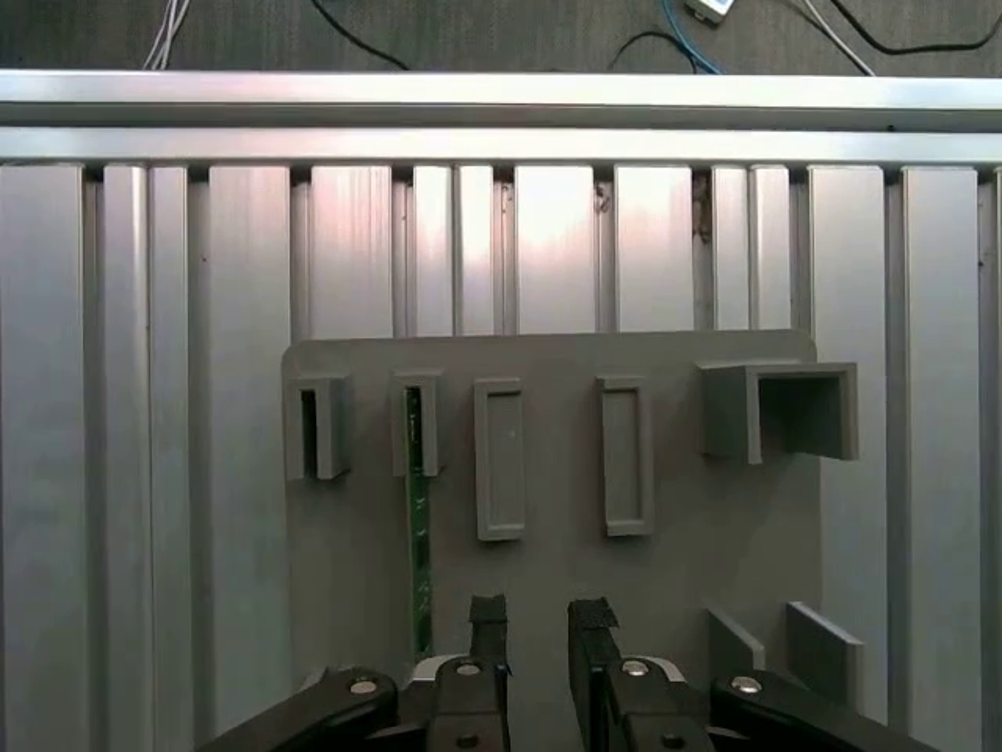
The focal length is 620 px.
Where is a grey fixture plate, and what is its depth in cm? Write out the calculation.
Pixel: (728, 539)
Opposite edges: (290, 549), (819, 535)
Apparent size = sqrt((819 - 290)^2 + (549 - 535)^2) = 529 px
True size: about 20.5 cm
Distance from the camera = focal length * true size / apparent size = 620 * 20.5 / 529 = 24.0 cm
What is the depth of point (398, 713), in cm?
11.0
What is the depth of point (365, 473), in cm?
23.4
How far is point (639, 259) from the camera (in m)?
0.247
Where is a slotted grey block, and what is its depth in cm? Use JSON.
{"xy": [771, 419], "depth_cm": 23.9}
